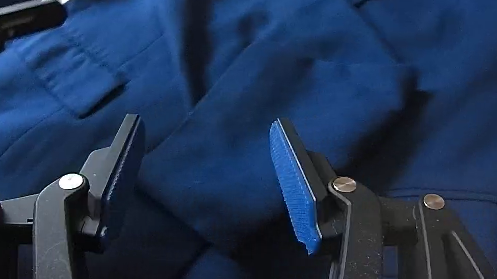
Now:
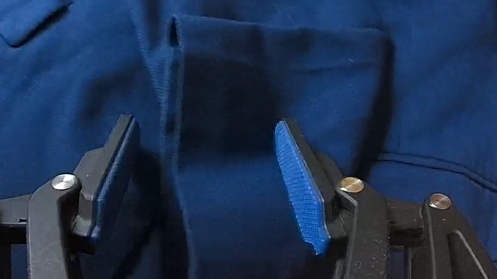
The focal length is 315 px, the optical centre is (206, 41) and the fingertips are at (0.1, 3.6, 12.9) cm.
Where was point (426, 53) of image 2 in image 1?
[454, 91]
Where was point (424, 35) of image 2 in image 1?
[450, 75]
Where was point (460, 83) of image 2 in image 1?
[488, 112]
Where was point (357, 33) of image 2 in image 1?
[374, 67]
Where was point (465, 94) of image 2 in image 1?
[492, 122]
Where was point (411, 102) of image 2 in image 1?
[437, 139]
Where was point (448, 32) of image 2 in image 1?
[474, 67]
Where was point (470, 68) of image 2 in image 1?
out of view
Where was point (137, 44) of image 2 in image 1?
[185, 110]
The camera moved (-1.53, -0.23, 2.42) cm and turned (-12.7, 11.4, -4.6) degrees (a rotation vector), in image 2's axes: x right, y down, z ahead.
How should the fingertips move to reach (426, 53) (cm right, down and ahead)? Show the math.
Same point in image 1: (454, 91)
Lens distortion: too large to triangulate
Depth by eye ≈ 15.9 cm
Right of the camera ≈ 13.6 cm
Down from the camera ≈ 0.7 cm
From the fingertips = (right, down, depth) - fingertips = (13.6, 0.7, 15.9) - (0.1, 3.6, 12.9) = (13.5, -2.9, 3.0) cm
Between the fingers? no
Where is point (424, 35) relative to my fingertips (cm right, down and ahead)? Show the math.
Same point in image 1: (450, 75)
Lens distortion: too large to triangulate
Depth by eye ≈ 17.1 cm
Right of the camera ≈ 14.3 cm
Down from the camera ≈ -0.4 cm
From the fingertips = (right, down, depth) - fingertips = (14.3, -0.4, 17.1) - (0.1, 3.6, 12.9) = (14.2, -4.0, 4.2) cm
Between the fingers? no
